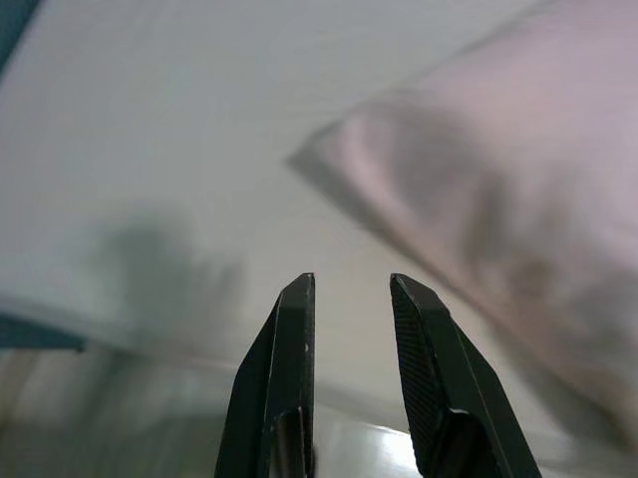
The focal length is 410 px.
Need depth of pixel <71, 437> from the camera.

86.1 cm

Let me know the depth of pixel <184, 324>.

31.8 cm

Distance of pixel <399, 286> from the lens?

10.4 cm

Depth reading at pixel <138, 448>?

83.3 cm

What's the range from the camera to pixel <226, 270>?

32.4 cm

